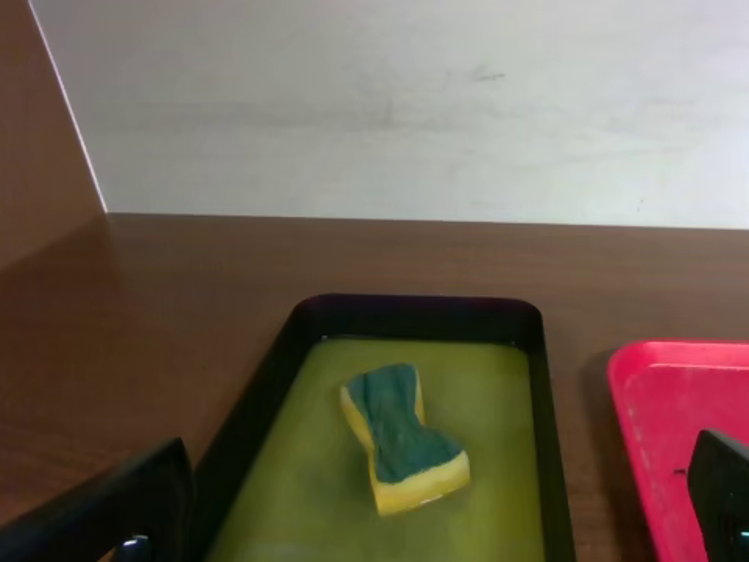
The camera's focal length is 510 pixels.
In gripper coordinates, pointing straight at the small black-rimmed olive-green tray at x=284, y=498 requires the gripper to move down.
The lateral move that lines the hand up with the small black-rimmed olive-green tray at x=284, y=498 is 9 centimetres left.
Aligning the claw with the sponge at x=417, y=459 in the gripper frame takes 1 centimetre left and 13 centimetres down.
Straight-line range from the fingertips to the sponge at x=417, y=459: 19 centimetres.
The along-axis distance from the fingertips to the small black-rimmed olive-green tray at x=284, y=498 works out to 13 centimetres.
